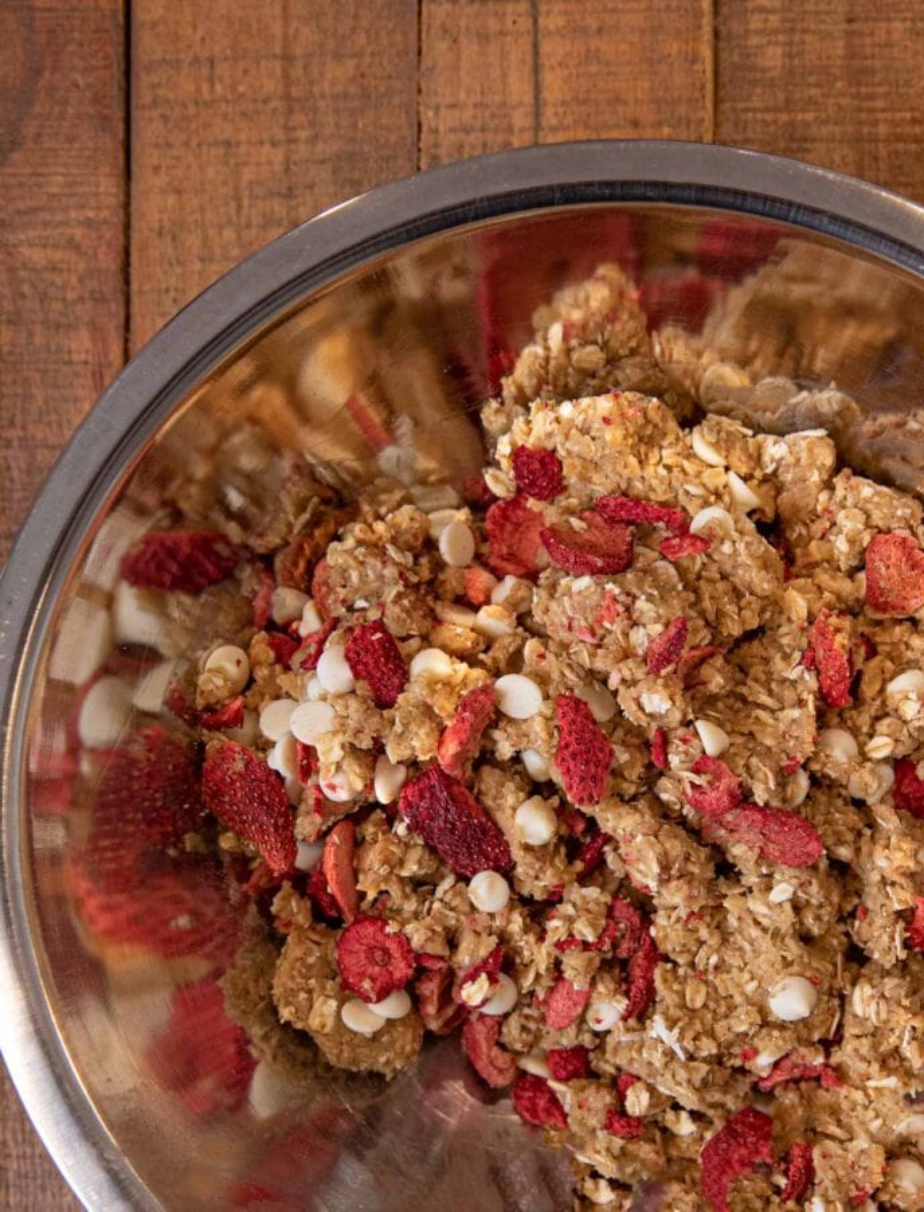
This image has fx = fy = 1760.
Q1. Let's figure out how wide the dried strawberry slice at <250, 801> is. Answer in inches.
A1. 0.6 inches

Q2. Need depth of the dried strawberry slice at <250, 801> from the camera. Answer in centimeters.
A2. 35.7 centimeters

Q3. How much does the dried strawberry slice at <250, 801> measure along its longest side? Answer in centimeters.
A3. 3.0 centimeters

